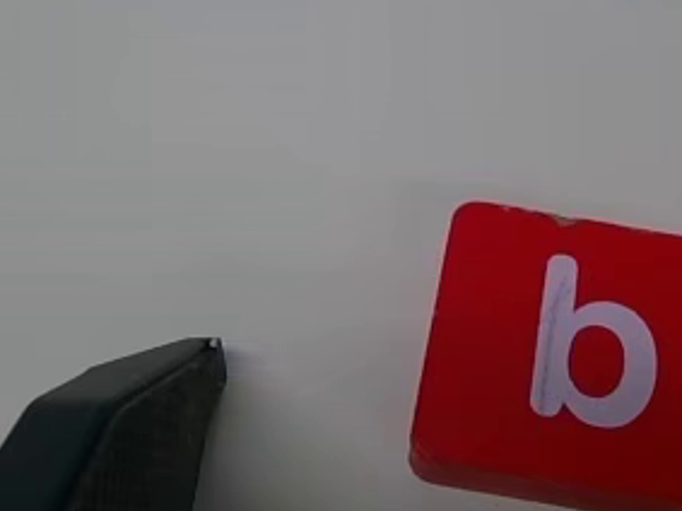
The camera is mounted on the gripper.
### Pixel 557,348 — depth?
10.0 cm

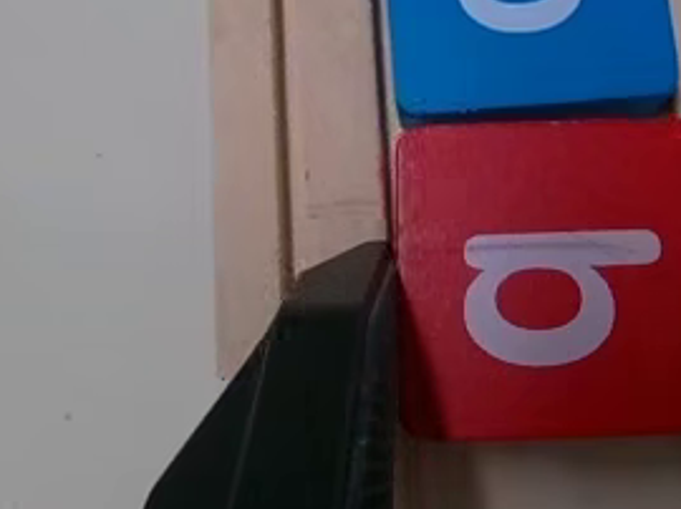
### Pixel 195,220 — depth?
12.8 cm

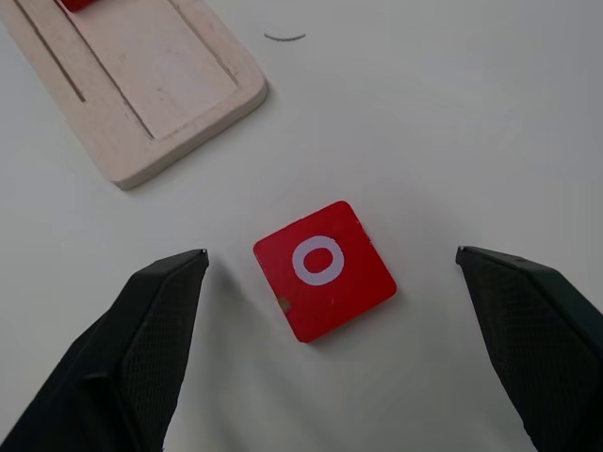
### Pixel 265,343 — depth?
10.7 cm

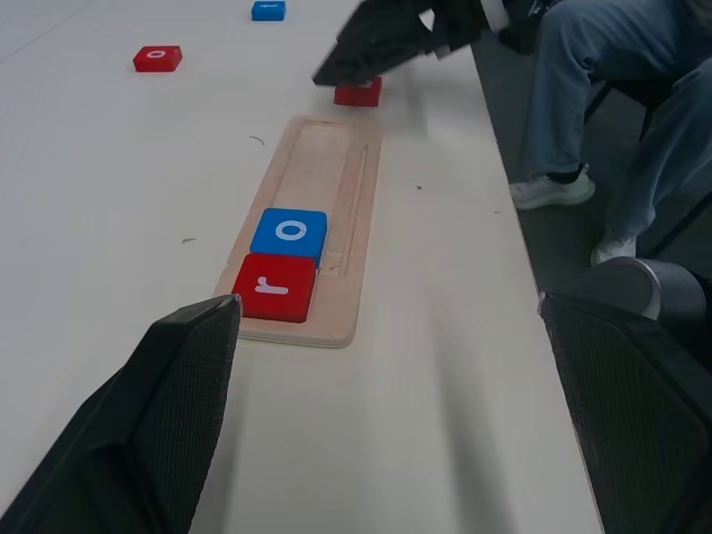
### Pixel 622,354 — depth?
7.5 cm

